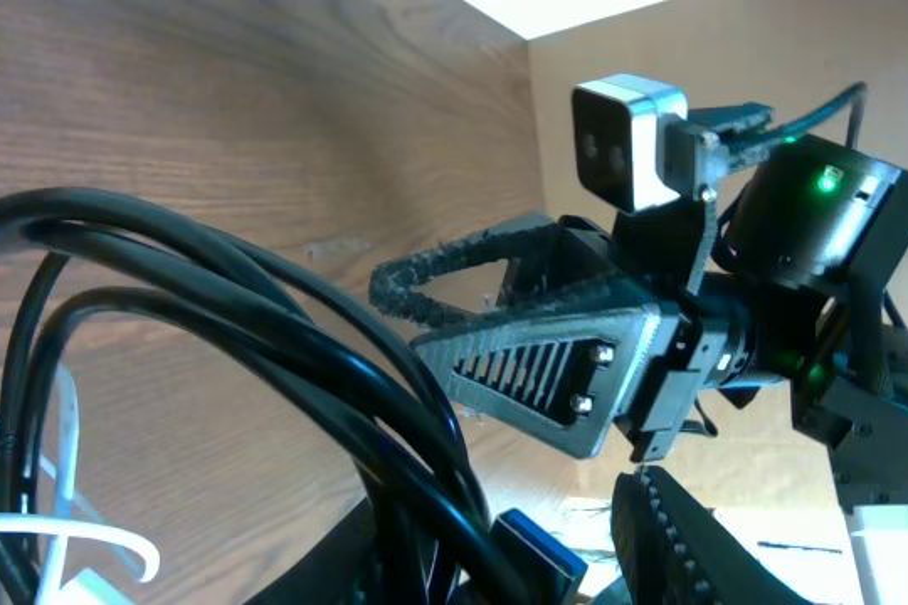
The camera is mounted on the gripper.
**How far are you from the green light @ (826, 177)? Measure from the fingertips. Tell me briefly.**
Around 20.1 centimeters to the green light @ (826, 177).

